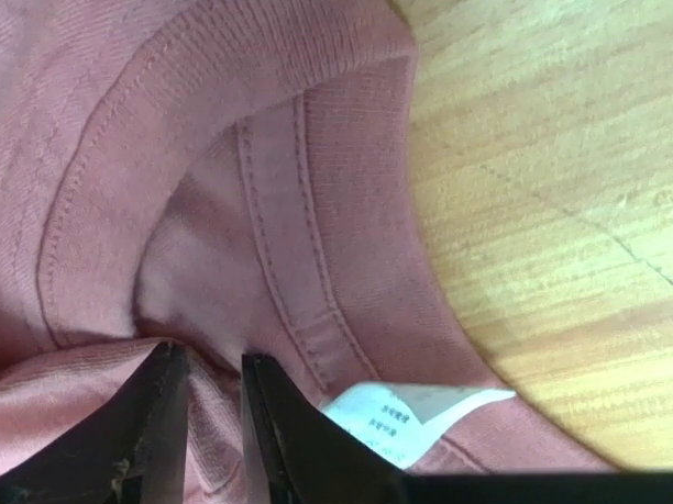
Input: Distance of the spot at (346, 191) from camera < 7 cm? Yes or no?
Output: No.
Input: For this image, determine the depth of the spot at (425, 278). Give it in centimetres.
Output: 13.2
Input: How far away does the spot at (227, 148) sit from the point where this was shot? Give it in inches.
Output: 4.5
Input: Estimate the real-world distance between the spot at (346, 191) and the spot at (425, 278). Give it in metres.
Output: 0.024
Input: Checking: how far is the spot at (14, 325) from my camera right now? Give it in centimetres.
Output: 13.8
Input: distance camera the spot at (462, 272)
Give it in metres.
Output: 0.133
